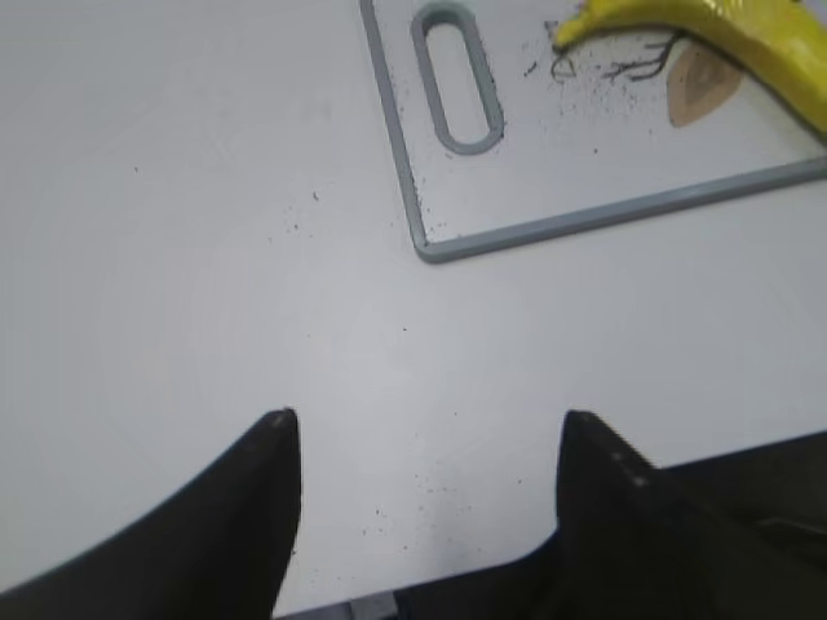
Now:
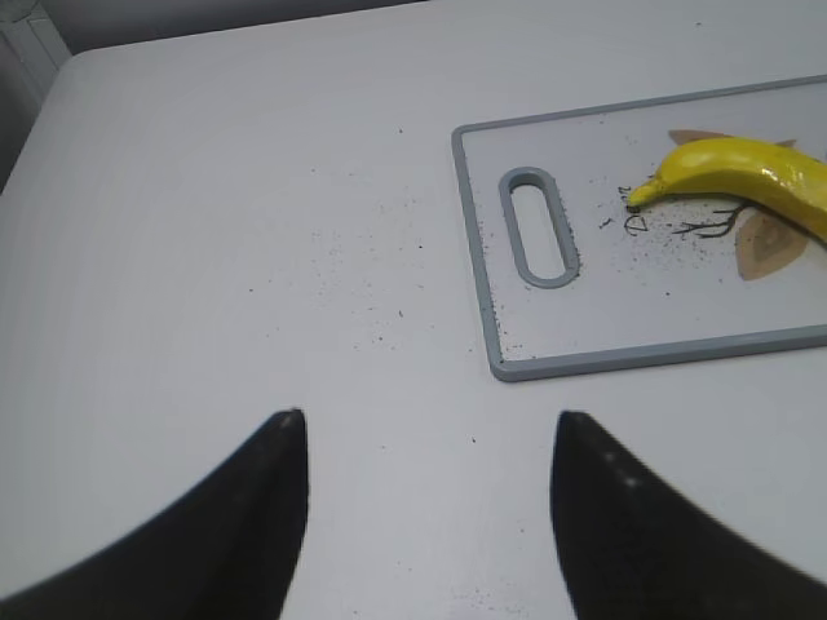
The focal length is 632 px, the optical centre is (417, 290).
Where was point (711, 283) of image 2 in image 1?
[641, 134]
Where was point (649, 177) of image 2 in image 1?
[577, 8]
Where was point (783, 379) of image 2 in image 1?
[709, 233]
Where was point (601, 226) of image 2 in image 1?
[526, 73]
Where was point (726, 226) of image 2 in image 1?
[658, 64]
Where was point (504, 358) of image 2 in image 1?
[429, 240]
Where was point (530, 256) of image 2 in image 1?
[450, 115]
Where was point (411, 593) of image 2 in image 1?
[354, 484]
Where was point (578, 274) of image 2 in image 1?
[502, 135]
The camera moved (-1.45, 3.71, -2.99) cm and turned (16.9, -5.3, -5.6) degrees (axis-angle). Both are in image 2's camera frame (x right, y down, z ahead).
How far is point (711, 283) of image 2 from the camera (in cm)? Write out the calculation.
In image 1: (641, 134)
Lens distortion: small
With the camera's turn undone = (641, 134) rotated by (-16.9, 5.3, 5.6) degrees = (709, 347)
Shift in y = 347 - 283 = 64 px
Pixels from centre = 347 - 290 = 57 px
Depth = (focal length × move down - pixels from centre × move ahead) / shift = (632 × 3.71 - 57 × (-2.99)) / 64 = (2344.72 - (-170.43)) / 64 = 2515.15 / 64 = 39.3 cm
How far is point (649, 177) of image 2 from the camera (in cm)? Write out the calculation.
In image 1: (577, 8)
Lens distortion: small
With the camera's turn undone = (577, 8) rotated by (-16.9, 5.3, 5.6) degrees = (643, 224)
Shift in y = 224 - 177 = 47 px
Pixels from centre = 224 - 290 = -66 px
Depth = (focal length × move down - pixels from centre × move ahead) / shift = (632 × 3.71 - (-66) × (-2.99)) / 47 = (2344.72 - 197.34) / 47 = 2147.38 / 47 = 45.7 cm
